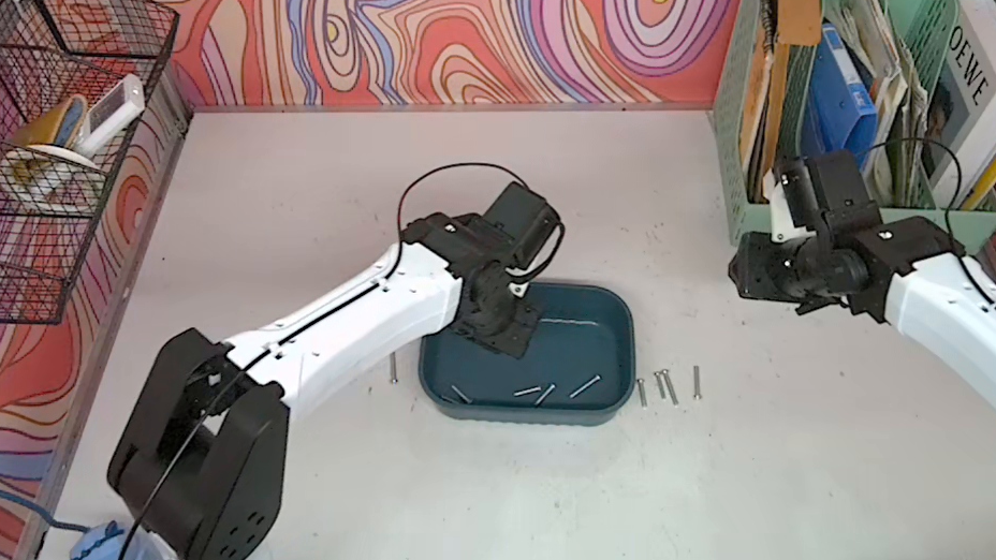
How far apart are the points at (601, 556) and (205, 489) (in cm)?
50.4
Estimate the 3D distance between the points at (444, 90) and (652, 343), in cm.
52.4
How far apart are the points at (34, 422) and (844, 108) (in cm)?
101.9
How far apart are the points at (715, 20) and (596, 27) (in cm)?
17.4
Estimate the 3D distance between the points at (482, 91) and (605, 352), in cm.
48.8
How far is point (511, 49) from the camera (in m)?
1.195
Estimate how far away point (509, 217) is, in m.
0.697
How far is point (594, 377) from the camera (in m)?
0.934
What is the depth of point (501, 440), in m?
0.897
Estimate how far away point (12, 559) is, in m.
0.859
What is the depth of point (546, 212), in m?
0.719
